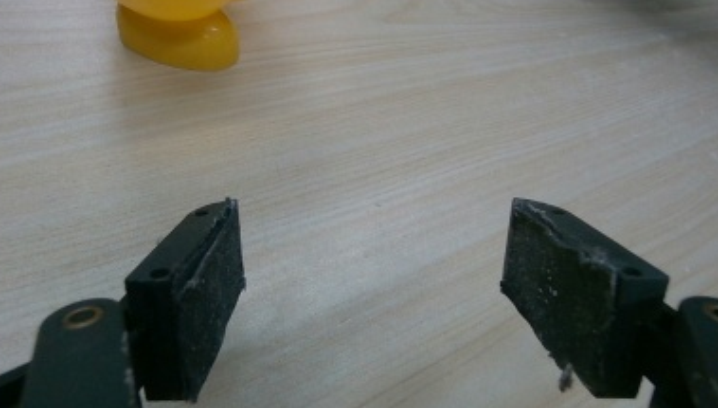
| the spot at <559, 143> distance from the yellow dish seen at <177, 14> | 0.182 m |
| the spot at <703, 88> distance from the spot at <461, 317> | 0.282 m |
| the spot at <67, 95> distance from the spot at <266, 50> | 0.083 m |
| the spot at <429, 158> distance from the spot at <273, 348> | 0.101 m |
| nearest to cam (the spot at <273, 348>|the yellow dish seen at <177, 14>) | the spot at <273, 348> |
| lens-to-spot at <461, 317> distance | 0.139 m |
